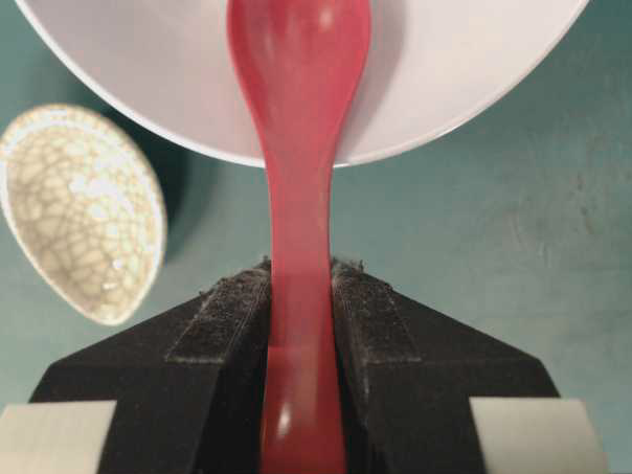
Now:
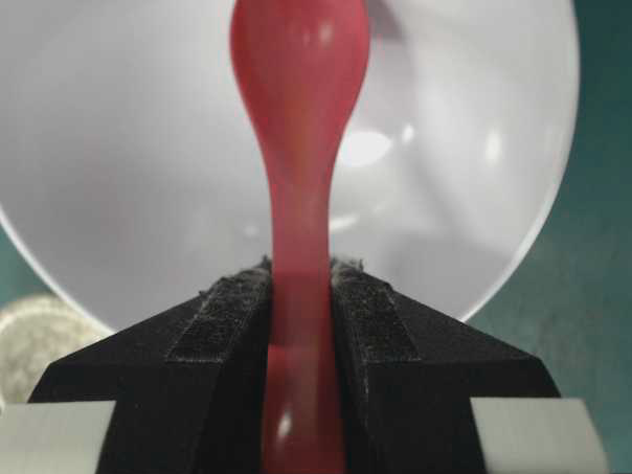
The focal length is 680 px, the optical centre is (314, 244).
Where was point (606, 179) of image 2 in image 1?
out of view
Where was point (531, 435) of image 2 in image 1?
on the gripper
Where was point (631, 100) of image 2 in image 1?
out of view
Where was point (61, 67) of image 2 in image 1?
out of view
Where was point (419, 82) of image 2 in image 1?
out of view
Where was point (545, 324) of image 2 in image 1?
[594, 143]
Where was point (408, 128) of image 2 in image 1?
out of view
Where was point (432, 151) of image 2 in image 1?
out of view
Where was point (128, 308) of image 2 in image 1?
[142, 90]
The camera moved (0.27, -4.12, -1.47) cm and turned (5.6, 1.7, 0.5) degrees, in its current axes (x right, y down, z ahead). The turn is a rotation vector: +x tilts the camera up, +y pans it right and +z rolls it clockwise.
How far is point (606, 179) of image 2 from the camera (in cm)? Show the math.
In image 1: out of view, so can't triangulate
Depth ≈ 22.2 cm
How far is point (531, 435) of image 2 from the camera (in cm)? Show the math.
In image 1: it moves with the camera, so can't triangulate
Depth ≈ 7.7 cm
